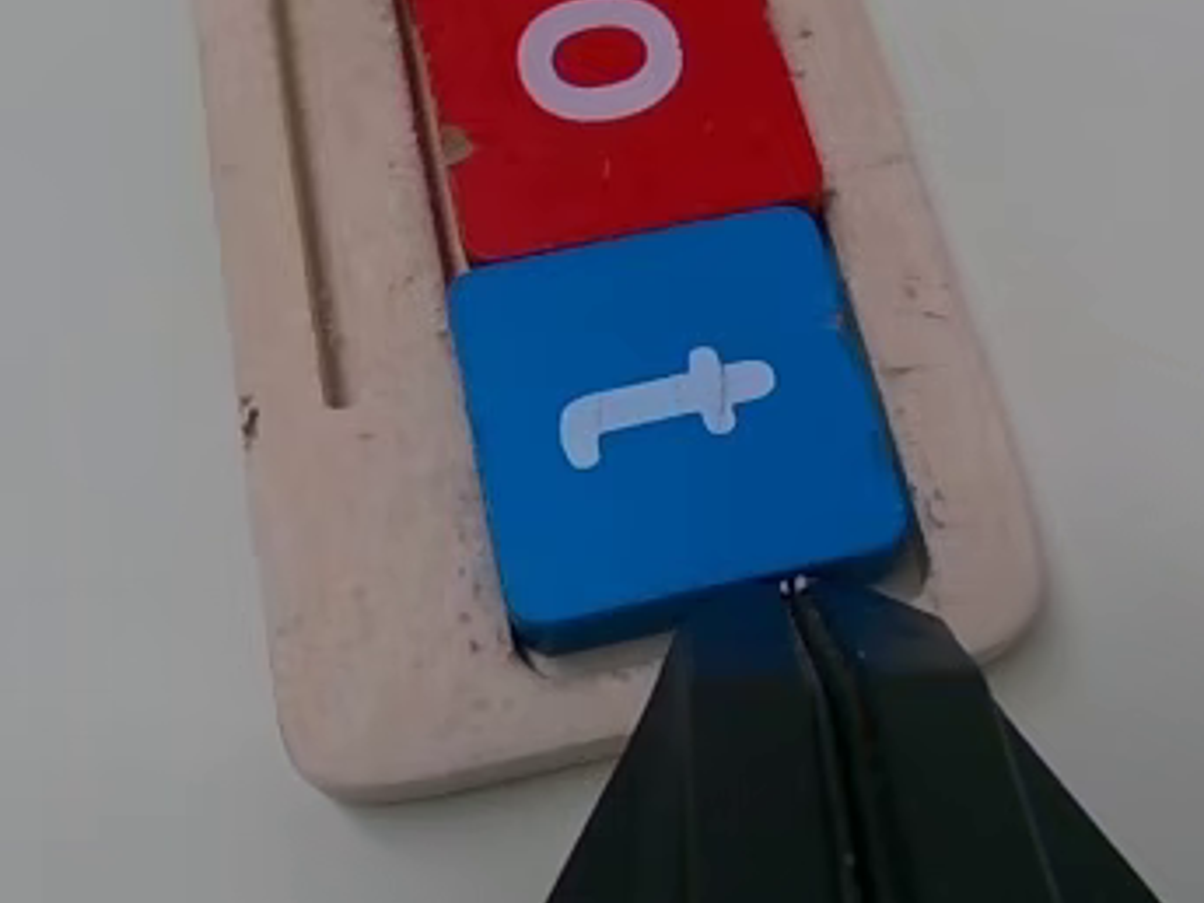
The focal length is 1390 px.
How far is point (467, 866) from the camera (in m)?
0.11
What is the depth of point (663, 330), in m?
0.12
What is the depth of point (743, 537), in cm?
10.7
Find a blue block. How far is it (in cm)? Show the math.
Position in the image: (673, 404)
Edges: (480, 469), (870, 382)
Apparent span = √((870 − 480)² + (469 − 382)²) = 400 px
Actual span ≈ 3.2 cm
Distance = focal length × actual span / apparent span = 1390 × 3.2 / 400 = 11.1 cm
